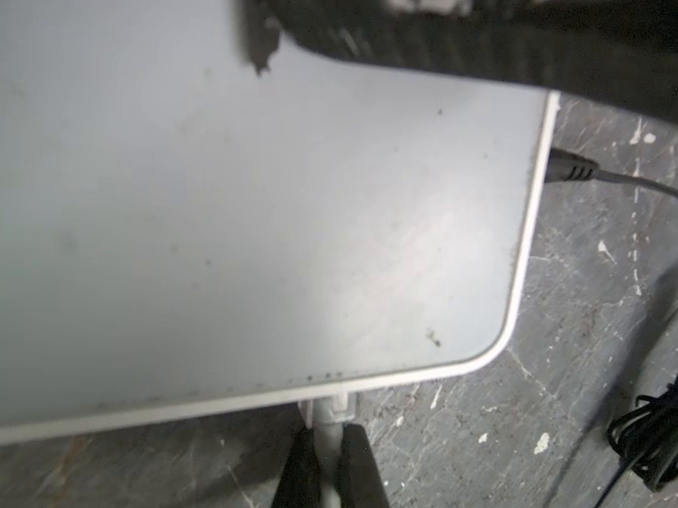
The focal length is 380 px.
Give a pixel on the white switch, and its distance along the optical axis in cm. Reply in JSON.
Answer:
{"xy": [165, 210], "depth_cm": 5.5}

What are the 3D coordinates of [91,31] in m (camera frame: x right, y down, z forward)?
(-0.032, -0.027, 0.047)

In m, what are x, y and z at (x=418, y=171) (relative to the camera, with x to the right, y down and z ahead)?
(0.014, -0.014, 0.066)

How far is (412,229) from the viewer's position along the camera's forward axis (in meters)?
0.07

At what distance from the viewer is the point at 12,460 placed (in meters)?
0.07

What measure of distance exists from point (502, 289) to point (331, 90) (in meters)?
0.05

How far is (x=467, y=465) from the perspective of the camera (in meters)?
0.12

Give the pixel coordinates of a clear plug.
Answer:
(332, 407)

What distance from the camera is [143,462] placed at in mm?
84

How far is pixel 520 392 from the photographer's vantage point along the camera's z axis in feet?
0.40

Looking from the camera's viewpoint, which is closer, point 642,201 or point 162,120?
point 162,120

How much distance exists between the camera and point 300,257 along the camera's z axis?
6.2 centimetres

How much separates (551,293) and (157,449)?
0.369 feet

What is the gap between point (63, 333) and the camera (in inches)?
2.09

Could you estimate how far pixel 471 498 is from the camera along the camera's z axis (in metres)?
0.13

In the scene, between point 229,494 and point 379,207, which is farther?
point 229,494

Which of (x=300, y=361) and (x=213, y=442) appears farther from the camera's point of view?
(x=213, y=442)

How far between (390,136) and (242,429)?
2.79 inches
